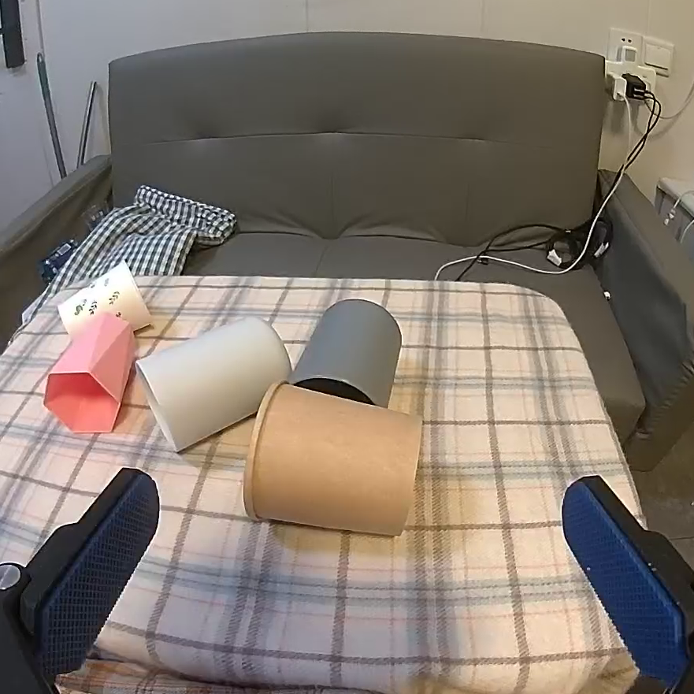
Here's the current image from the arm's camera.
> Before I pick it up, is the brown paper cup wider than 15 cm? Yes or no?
no
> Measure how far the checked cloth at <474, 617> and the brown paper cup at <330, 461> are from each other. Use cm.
12.4
